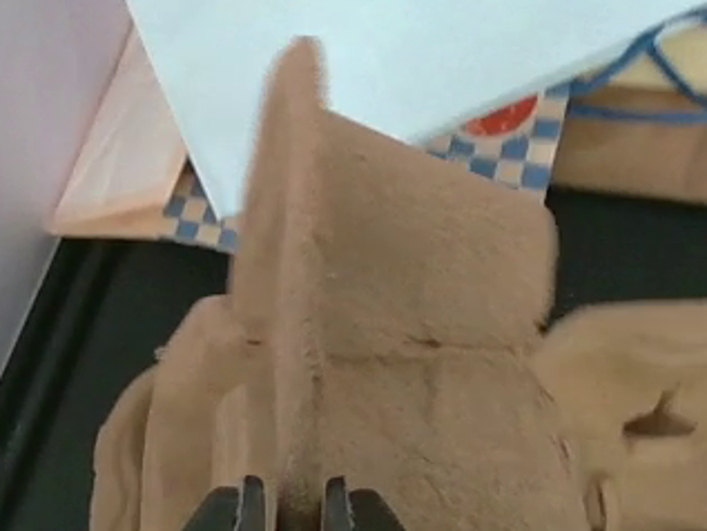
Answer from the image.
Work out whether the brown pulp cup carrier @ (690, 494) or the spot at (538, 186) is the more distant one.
The spot at (538, 186).
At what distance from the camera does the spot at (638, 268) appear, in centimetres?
39.1 centimetres.
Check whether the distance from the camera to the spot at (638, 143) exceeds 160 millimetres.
Yep.
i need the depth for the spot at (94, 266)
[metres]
0.448 metres.
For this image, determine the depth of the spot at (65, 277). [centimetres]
46.2 centimetres.
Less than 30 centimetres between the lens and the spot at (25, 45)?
Nope.
